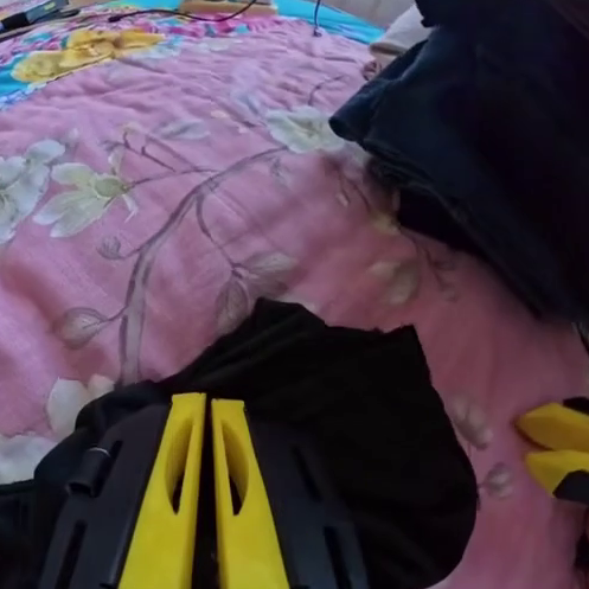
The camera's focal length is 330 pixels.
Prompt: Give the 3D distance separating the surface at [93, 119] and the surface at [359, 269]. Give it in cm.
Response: Roughly 30.9 cm

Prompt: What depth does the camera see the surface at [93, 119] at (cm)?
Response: Roughly 30.0 cm

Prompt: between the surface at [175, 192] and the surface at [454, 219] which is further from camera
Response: The surface at [454, 219]

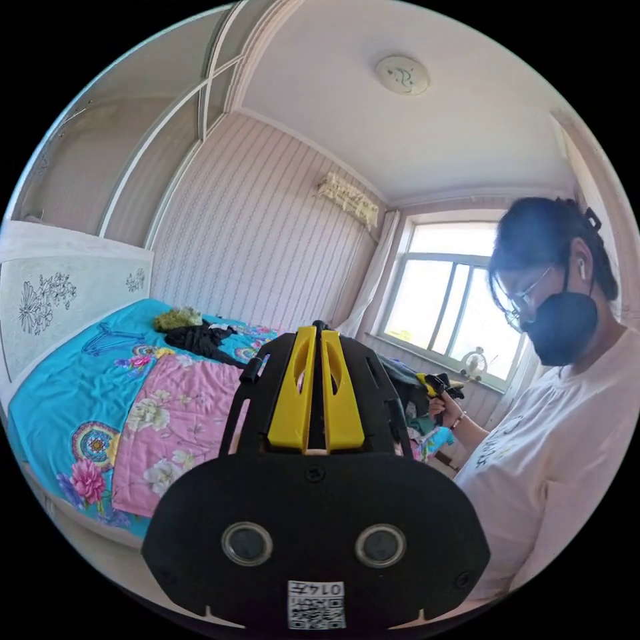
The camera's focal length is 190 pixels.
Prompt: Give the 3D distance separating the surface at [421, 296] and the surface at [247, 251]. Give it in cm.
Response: Roughly 271.7 cm

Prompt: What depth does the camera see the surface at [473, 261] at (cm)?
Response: Roughly 214.5 cm

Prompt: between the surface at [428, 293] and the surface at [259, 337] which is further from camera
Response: The surface at [428, 293]

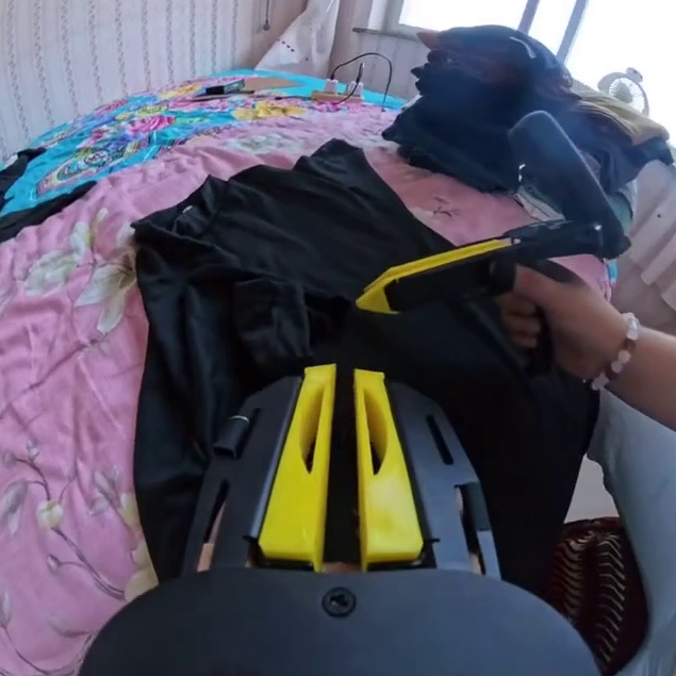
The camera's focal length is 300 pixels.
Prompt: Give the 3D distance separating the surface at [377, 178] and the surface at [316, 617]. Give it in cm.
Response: Roughly 60.8 cm

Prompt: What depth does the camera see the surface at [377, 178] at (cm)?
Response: Roughly 52.7 cm

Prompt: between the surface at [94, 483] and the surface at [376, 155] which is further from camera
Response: The surface at [376, 155]

